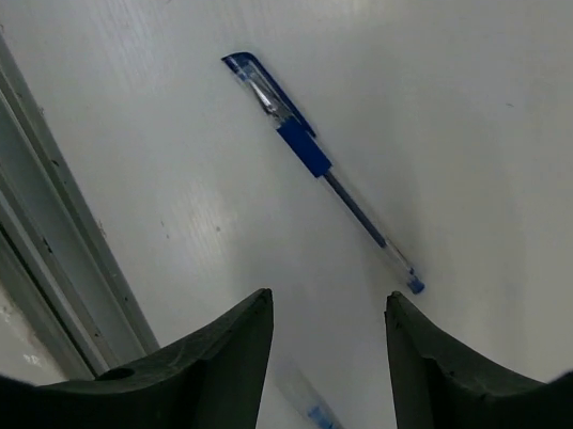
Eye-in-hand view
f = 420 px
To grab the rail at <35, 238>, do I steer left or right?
left
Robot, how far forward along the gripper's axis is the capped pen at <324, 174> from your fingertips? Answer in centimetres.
7.2 cm
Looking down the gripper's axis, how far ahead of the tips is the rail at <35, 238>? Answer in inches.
2.4 in
